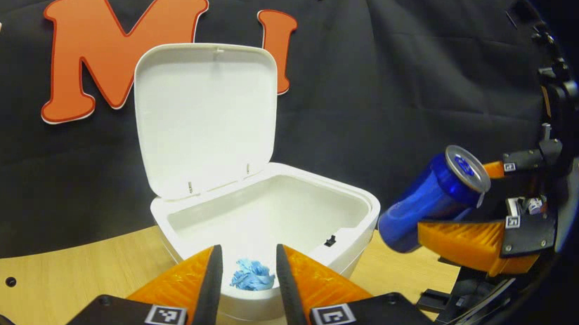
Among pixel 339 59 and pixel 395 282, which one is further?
pixel 339 59

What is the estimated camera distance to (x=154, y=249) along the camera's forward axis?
1.512ft

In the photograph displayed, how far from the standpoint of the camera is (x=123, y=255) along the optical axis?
395 millimetres

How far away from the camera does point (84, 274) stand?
297 millimetres

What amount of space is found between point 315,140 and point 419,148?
0.475 metres

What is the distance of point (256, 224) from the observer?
14.47 inches

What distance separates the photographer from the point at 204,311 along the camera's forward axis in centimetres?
6.8

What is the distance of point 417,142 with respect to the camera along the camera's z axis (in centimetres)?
78.5

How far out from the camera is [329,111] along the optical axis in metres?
0.635

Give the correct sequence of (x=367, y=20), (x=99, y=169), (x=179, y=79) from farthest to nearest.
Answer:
1. (x=367, y=20)
2. (x=99, y=169)
3. (x=179, y=79)

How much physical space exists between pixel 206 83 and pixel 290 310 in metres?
0.241

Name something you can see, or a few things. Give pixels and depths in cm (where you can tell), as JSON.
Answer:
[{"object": "open white bin", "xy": [353, 225]}, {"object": "light wooden table", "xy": [79, 278], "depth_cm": 27.8}]

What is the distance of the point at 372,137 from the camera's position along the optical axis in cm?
70.9

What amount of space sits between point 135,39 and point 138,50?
0.099ft

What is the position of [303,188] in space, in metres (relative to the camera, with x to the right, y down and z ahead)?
(0.021, 0.041, 0.308)

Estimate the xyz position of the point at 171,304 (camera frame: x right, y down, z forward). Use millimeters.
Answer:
(-46, 70, 68)

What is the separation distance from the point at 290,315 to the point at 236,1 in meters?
0.627
